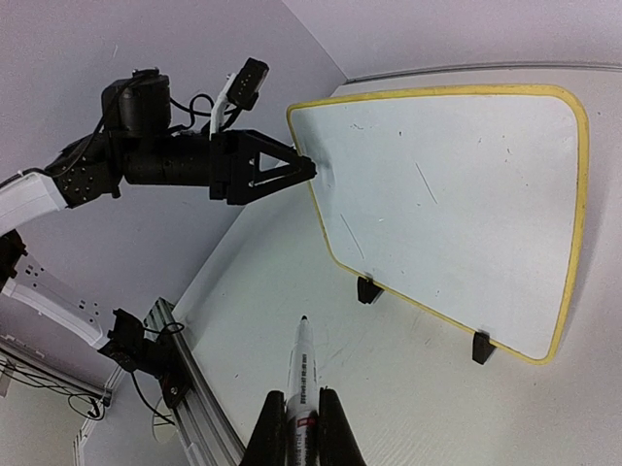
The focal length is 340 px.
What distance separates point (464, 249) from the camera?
0.237 metres

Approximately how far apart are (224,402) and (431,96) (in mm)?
475

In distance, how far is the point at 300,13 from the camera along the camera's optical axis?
27.87 inches

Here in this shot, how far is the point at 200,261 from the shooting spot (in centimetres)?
76.3

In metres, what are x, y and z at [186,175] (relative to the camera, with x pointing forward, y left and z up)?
(0.327, 0.121, 0.061)

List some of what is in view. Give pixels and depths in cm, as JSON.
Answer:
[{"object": "whiteboard", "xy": [457, 214], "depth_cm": 22.7}, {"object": "white marker", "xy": [302, 359], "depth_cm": 11.9}]

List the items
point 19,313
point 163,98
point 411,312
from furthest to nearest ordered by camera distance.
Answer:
point 19,313, point 411,312, point 163,98

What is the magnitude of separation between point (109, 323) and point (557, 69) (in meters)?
0.831

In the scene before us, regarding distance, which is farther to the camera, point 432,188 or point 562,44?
point 562,44

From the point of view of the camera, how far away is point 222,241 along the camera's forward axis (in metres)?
0.745

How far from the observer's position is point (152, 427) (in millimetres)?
518

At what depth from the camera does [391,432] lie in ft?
0.930

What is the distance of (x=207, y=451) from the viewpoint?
400mm

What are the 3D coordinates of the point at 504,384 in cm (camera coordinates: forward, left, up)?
(24.0, -17.9, -13.4)

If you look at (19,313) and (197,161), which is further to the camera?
(19,313)

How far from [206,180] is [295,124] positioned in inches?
4.37

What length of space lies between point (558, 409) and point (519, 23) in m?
0.547

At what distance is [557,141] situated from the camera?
13.7 cm
